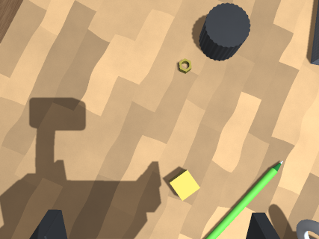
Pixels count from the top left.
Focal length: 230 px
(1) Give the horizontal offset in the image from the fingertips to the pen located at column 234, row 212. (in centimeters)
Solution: Right by 7.9 centimeters.
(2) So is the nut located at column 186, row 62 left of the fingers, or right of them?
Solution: Right.
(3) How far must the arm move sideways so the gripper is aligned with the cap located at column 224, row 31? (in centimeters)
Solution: Right by 6.5 centimeters.
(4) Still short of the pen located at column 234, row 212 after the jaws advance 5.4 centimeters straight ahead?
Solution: Yep.
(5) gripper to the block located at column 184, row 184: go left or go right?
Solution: Right.
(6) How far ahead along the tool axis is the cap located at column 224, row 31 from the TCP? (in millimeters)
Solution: 174 millimeters.
